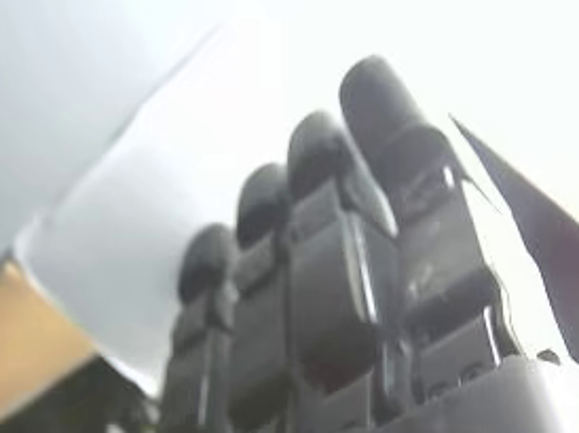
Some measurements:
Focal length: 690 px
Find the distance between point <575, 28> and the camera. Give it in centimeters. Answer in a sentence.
Measured from the camera, point <575, 28> is 43.5 cm away.
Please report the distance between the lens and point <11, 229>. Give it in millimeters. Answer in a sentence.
The z-distance from the camera to point <11, 229> is 203 mm.
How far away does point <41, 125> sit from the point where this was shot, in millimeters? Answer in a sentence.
From the viewpoint of this photo, point <41, 125> is 208 mm away.
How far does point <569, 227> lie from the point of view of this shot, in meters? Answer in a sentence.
Seen from the camera, point <569, 227> lies at a depth of 0.569 m.
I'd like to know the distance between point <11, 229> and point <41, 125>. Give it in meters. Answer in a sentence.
The 3D distance between point <11, 229> and point <41, 125> comes to 0.032 m.
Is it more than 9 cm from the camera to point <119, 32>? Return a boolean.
true
